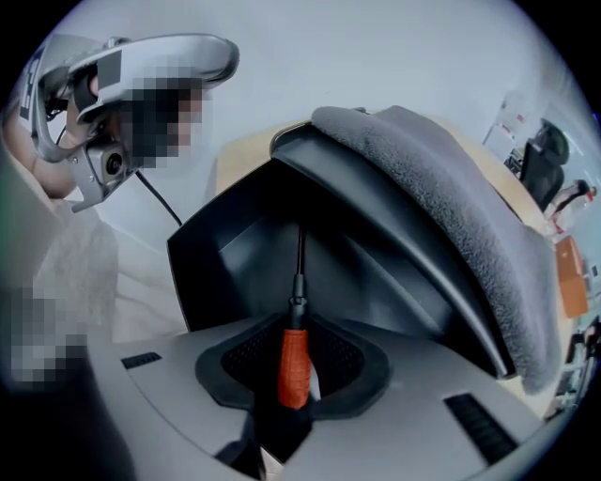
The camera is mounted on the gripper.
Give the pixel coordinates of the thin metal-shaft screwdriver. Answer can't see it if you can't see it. (293,367)
